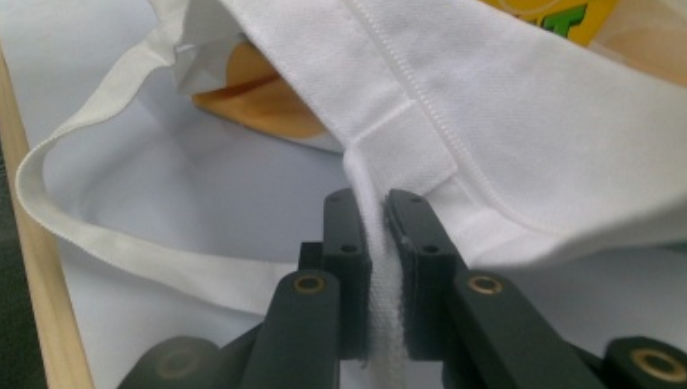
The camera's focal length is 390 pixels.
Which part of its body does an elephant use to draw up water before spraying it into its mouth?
An elephant uses its trunk to draw up water.
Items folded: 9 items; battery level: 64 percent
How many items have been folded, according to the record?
According to the record, 9 items have been folded.
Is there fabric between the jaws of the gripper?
Yes, there is.
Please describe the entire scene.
A dark gripper with round metal-ringed holes is closed around a fold of white, stitched fabric that has a long looped strap. The fabric lies over a white surface with a light wooden edge on the left. Behind it are parts of a brown and orange printed item and, at the top right, something yellow with green lettering.
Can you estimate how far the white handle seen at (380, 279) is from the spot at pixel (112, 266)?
approximately 16.4 cm
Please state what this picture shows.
The picture shows a dark gripper holding part of a white fabric item with a looped strap, above a white surface.
